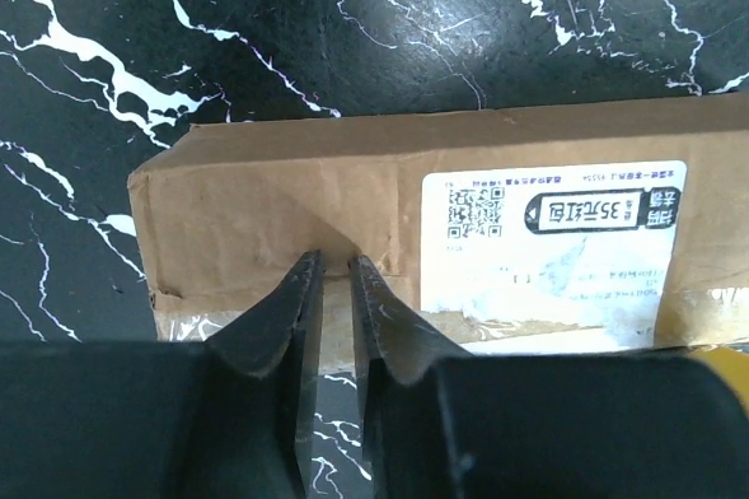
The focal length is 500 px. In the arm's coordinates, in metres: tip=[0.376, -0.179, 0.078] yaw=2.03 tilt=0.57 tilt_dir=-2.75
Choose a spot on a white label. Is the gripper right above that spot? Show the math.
White label: pixel (566, 245)
Going straight down, the gripper lands at: (337, 262)
Gap right in the picture ≈ 0.068 m
Gap up in the picture ≈ 0.007 m
Picture right, in the arm's axes = (cos(yaw), sin(yaw)) = (cos(2.03), sin(2.03)) = (-0.443, 0.896)
Picture up, in the arm's axes = (-sin(yaw), cos(yaw)) = (-0.896, -0.443)
Move = gap right × picture right + gap up × picture up = 0.068 × (-0.443, 0.896) + 0.007 × (-0.896, -0.443) = (-0.036, 0.058) m
Target = tip + move = (0.376, -0.179) + (-0.036, 0.058) = (0.340, -0.121) m
Length of the move = √((-0.036)² + 0.058²) = 0.068 m
Lined up (within 0.02 m)? 0.068 ≥ 0.02, so no
